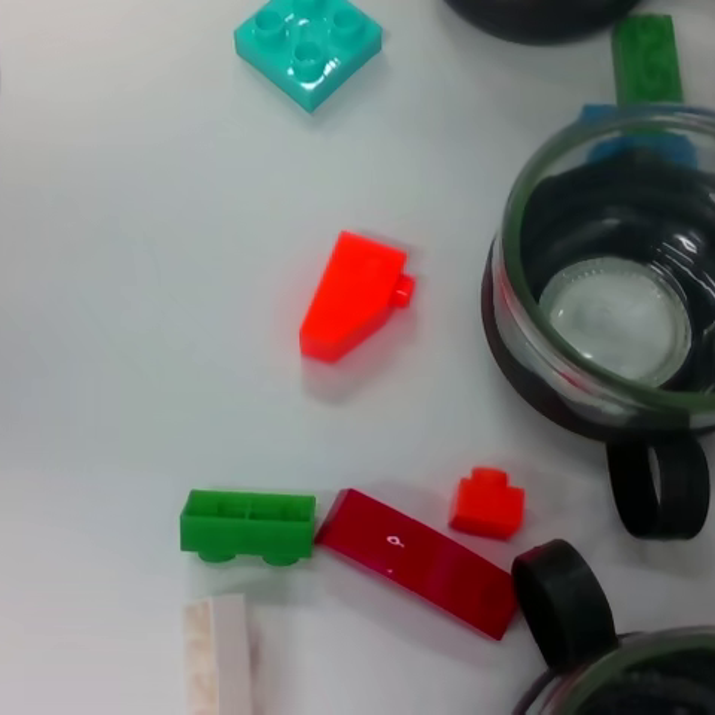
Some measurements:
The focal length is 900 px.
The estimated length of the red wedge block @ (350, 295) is 3 centimetres.
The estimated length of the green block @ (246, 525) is 3 centimetres.
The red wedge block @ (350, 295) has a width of 2 centimetres.
